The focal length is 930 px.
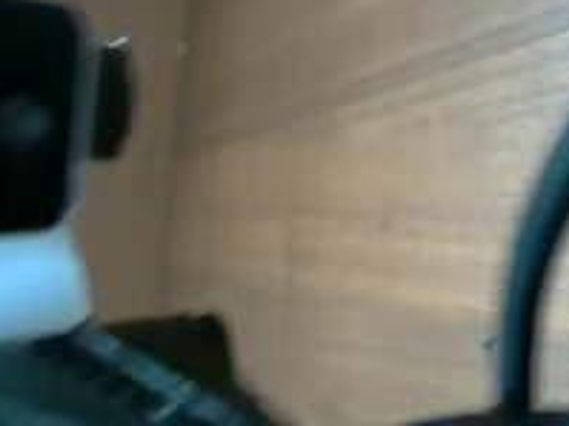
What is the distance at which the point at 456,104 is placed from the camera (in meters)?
0.484

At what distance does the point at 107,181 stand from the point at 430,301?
437 millimetres

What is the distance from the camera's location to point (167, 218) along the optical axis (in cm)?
87.4

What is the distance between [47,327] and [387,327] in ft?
1.216

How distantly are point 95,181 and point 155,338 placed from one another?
702mm

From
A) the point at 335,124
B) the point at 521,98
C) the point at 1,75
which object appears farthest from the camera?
the point at 335,124

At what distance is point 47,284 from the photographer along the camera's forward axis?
0.170 meters

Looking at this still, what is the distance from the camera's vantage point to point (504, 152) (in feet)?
1.445

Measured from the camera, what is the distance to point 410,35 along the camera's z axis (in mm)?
534

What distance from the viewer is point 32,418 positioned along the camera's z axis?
0.132 metres

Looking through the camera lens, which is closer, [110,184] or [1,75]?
[1,75]

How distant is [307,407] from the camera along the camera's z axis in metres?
0.598

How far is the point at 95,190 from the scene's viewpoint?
0.850m

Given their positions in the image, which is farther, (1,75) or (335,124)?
(335,124)

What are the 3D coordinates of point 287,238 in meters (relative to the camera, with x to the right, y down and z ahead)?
(0.005, 0.018, 0.651)

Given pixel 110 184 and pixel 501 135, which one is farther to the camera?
pixel 110 184

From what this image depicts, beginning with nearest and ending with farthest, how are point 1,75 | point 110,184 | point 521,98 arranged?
point 1,75
point 521,98
point 110,184

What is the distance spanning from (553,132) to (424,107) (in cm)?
11.3

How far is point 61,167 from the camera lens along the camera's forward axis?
175mm

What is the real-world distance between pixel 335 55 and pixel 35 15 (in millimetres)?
460

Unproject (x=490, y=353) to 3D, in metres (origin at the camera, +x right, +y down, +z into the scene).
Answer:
(0.099, 0.067, 0.434)

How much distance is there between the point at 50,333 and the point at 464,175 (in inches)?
13.20

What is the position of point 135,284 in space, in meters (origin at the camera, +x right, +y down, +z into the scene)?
(-0.124, 0.064, 0.862)
